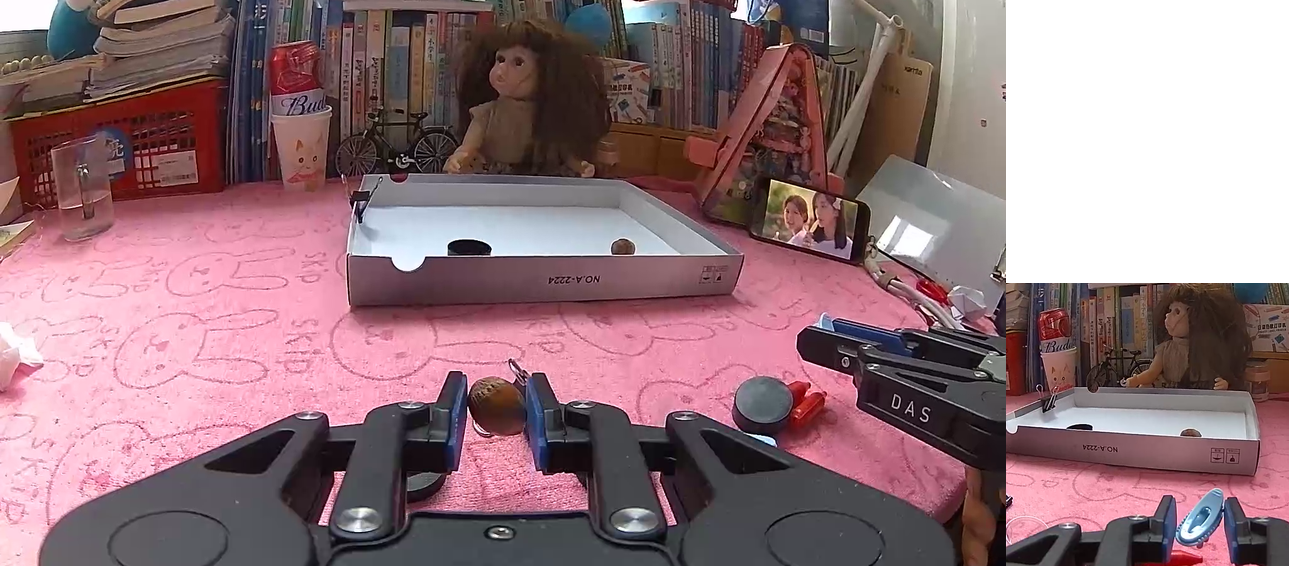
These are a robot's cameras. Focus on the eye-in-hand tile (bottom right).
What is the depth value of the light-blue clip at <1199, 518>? Approximately 5.2 inches.
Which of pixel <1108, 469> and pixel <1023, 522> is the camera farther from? Pixel <1108, 469> sits farther back.
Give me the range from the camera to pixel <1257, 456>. Roughly 10.9 inches.
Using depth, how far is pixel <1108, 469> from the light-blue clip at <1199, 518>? Best guess: 7.4 inches.
